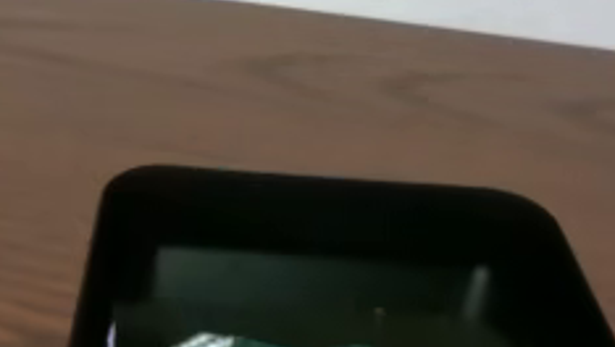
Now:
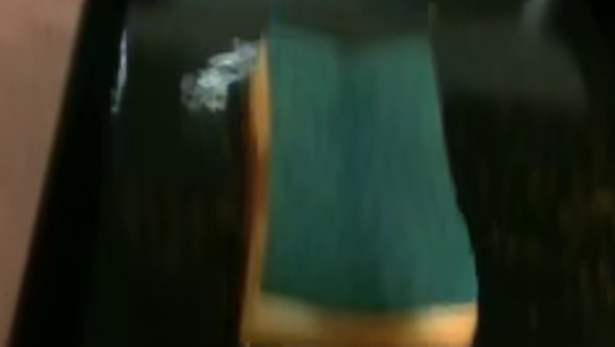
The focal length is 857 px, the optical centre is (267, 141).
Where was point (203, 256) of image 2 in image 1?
out of view
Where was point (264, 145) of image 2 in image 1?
out of view
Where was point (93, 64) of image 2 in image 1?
out of view
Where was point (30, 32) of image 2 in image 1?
[23, 341]
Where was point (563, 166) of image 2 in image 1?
out of view
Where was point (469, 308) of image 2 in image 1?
out of view
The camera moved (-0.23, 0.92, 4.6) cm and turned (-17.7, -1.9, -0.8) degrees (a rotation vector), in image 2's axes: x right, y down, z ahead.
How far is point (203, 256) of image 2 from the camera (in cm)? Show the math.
In image 1: out of view, so can't triangulate
Depth by eye ≈ 23.3 cm
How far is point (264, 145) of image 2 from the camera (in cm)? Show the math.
In image 1: out of view, so can't triangulate
Depth by eye ≈ 22.7 cm
